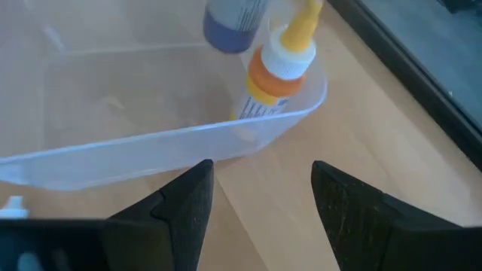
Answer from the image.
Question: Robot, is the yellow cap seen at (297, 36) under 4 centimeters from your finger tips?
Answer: no

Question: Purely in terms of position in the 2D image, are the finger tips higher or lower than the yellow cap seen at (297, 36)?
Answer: lower

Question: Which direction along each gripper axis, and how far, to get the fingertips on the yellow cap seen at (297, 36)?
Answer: right 1.7 centimeters, up 5.9 centimeters, forward 3.5 centimeters

